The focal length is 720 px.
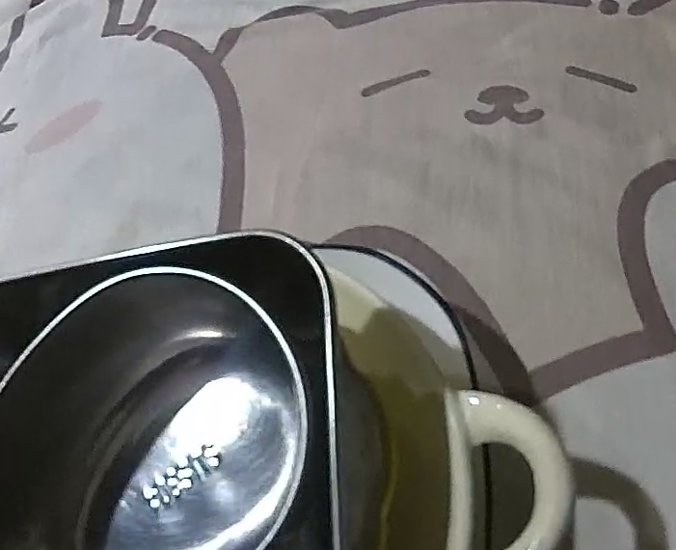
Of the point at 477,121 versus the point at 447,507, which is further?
the point at 477,121

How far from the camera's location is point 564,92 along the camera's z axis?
33.3cm

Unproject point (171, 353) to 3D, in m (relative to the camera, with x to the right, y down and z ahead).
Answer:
(-0.045, 0.021, 0.190)

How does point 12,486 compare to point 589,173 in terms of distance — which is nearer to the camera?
point 12,486

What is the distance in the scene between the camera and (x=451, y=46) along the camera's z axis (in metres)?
0.369

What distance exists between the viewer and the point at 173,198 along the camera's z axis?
0.350 m

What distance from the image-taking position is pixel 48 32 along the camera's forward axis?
0.485 m

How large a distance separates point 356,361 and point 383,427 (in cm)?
2.5

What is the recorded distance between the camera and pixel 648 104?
0.319m

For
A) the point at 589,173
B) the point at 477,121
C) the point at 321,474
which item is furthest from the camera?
the point at 477,121

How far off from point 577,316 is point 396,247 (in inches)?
3.16

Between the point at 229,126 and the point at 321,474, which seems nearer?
the point at 321,474

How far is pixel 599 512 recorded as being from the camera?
22.0cm

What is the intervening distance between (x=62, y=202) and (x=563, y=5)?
296 millimetres

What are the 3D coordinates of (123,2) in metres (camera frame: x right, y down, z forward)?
(-0.151, -0.203, 0.479)

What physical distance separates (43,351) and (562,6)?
12.95 inches

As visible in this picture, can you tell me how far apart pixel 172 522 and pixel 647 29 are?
339 mm

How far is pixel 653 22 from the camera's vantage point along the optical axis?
13.87 inches

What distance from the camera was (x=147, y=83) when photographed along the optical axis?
1.355 feet

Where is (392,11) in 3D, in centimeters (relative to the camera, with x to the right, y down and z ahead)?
(3.1, -15.5, 39.8)

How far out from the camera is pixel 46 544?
177mm

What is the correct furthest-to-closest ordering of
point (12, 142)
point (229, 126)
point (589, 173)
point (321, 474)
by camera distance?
point (12, 142) > point (229, 126) > point (589, 173) > point (321, 474)

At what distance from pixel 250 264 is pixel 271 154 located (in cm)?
18.4
